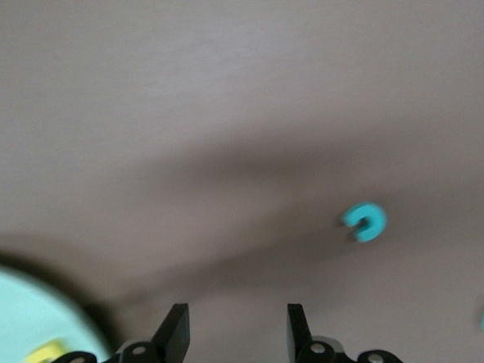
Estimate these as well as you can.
Input: How far forward of the tool tip is the green plate at (26, 315), along the tool axis?
Output: 0.048 metres
Input: what sideways move puts the gripper in line with the green plate at (26, 315)?
Output: 0.147 metres to the left
